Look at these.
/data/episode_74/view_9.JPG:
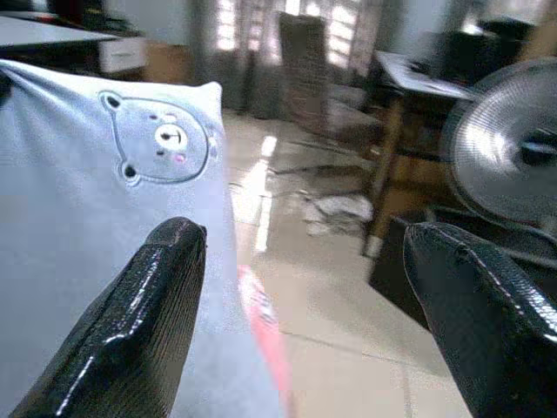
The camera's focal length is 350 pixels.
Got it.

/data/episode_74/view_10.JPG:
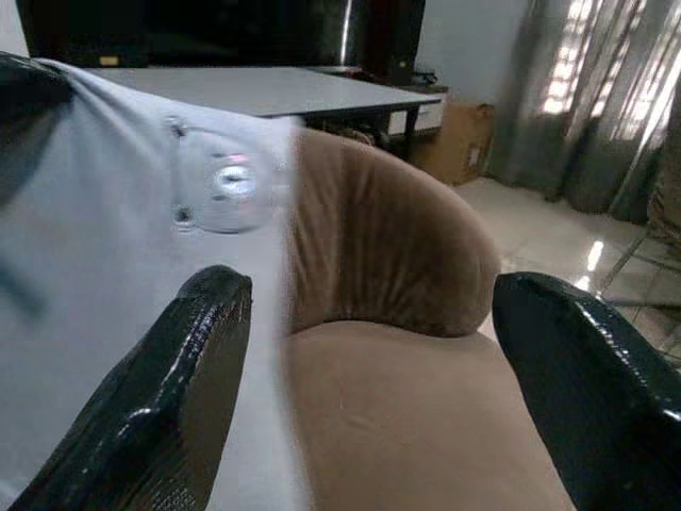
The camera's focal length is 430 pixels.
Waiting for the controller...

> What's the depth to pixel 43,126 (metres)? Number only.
0.210
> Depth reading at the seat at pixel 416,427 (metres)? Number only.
0.556
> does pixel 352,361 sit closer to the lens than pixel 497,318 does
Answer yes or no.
No
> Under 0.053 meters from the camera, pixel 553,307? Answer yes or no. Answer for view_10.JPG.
No
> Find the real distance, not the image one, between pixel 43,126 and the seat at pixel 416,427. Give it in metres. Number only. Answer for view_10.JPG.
0.511
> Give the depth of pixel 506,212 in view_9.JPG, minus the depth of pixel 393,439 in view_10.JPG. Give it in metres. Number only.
0.424
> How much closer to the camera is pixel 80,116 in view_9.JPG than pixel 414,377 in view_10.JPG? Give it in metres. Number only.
0.417
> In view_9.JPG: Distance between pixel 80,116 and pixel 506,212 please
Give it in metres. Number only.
1.046
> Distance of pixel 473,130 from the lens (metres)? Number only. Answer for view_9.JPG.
0.963
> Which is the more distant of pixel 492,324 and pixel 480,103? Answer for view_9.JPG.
pixel 480,103
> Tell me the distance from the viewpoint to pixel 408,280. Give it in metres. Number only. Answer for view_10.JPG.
0.773
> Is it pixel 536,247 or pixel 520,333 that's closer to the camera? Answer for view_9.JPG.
pixel 520,333
